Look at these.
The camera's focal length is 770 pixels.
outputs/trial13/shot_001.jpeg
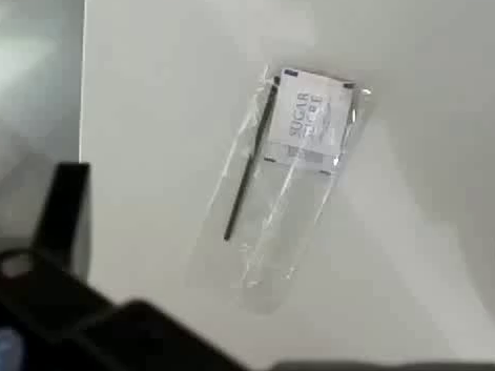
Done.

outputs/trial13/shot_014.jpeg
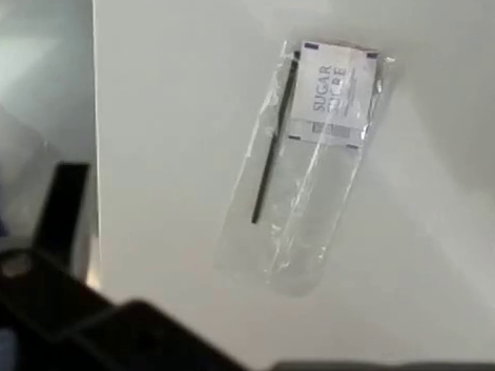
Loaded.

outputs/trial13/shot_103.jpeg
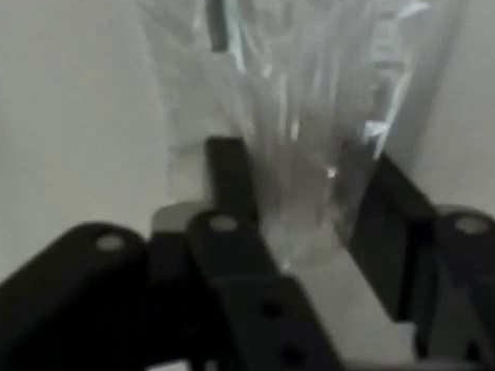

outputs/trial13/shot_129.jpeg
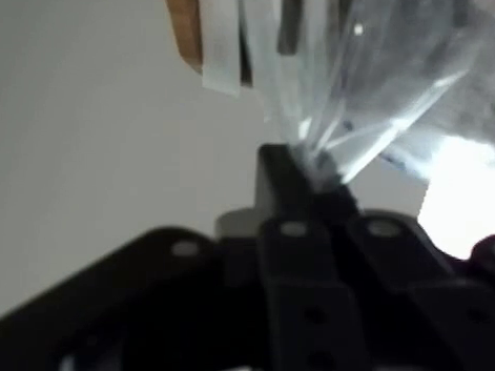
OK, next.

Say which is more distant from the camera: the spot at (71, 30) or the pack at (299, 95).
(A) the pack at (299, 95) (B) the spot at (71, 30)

(B) the spot at (71, 30)

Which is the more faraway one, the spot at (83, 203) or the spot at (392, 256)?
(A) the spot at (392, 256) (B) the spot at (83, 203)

(B) the spot at (83, 203)

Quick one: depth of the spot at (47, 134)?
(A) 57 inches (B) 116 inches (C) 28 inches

(C) 28 inches

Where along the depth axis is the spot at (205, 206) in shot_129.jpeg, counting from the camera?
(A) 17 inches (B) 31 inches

(B) 31 inches

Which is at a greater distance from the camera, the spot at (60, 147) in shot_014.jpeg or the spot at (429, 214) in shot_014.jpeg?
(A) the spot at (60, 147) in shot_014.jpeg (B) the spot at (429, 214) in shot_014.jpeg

(A) the spot at (60, 147) in shot_014.jpeg

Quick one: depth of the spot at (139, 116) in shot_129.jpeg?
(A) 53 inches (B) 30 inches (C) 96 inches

(B) 30 inches

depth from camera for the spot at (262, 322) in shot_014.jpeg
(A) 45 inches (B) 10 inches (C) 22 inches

(C) 22 inches

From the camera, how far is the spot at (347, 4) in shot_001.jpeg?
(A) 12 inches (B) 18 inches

(B) 18 inches

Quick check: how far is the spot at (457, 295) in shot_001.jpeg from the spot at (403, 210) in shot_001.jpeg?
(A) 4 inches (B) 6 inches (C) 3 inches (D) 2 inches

(C) 3 inches

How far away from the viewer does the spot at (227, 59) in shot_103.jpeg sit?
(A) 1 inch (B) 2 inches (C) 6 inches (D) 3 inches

(C) 6 inches

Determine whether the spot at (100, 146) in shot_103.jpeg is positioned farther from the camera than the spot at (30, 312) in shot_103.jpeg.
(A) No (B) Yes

(B) Yes

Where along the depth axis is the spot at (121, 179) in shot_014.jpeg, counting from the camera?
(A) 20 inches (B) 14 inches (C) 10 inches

(A) 20 inches

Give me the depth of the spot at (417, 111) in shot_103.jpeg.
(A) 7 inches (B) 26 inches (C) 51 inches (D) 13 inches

(A) 7 inches

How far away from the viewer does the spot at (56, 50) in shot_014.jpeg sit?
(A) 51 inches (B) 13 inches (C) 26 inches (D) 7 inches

(C) 26 inches

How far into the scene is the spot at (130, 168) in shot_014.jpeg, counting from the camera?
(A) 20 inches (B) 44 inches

(A) 20 inches

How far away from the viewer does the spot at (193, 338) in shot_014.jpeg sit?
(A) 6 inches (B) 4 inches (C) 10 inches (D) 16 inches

(B) 4 inches

